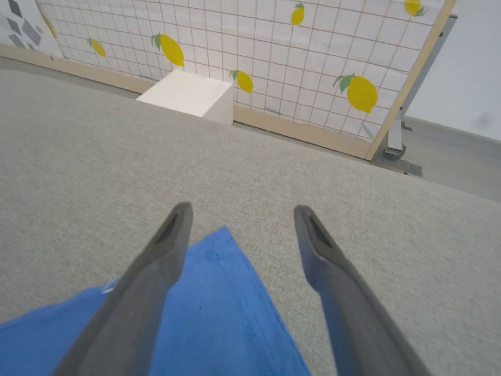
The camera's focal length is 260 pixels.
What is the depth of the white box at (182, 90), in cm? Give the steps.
Actual span ≈ 25.3 cm
Edges: (155, 83), (232, 105)
Apparent span = √((232 - 155)² + (105 - 83)²) = 80 px
Depth = focal length · actual span / apparent span = 260 · 25.3 / 80 = 82.2 cm
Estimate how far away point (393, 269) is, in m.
0.200
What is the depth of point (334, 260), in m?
0.078
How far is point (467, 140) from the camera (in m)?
0.811
